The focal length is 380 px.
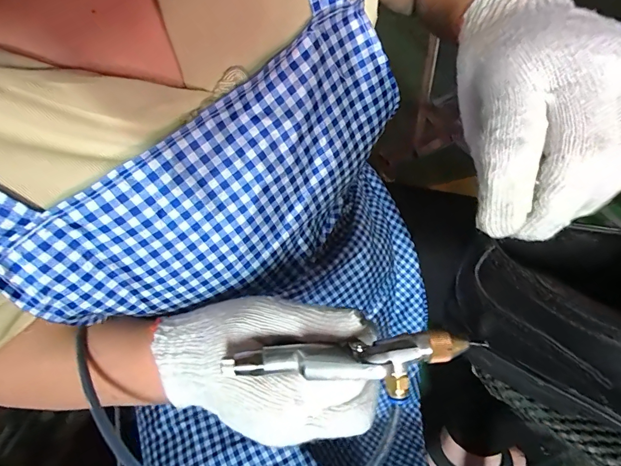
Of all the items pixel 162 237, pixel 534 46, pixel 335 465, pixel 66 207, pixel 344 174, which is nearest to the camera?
pixel 534 46

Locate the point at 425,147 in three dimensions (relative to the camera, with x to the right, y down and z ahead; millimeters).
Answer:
(342, -253, 1131)

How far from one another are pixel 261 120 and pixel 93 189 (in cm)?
9.5

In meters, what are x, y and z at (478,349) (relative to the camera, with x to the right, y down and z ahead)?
(0.096, 0.067, 0.219)

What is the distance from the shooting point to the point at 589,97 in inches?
5.92

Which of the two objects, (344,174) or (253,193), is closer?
(253,193)

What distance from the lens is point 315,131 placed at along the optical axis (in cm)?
23.9

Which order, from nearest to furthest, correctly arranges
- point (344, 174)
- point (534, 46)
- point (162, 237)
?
point (534, 46)
point (162, 237)
point (344, 174)

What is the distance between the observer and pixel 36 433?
0.668 metres

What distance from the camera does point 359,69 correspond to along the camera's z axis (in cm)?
24.5

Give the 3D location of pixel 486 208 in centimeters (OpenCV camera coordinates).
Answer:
(8.0, -1.1, 17.3)

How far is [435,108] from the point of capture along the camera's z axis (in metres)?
1.064

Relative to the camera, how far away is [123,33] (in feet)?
0.566

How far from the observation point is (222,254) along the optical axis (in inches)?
9.13

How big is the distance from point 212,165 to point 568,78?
0.172 meters

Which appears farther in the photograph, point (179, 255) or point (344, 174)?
point (344, 174)

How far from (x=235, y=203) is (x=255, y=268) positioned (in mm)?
51

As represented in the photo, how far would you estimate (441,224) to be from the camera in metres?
0.543

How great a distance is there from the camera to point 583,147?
14.9cm

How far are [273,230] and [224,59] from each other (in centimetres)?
10.4

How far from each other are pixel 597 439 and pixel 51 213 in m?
0.300

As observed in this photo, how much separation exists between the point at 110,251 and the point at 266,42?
0.142 meters
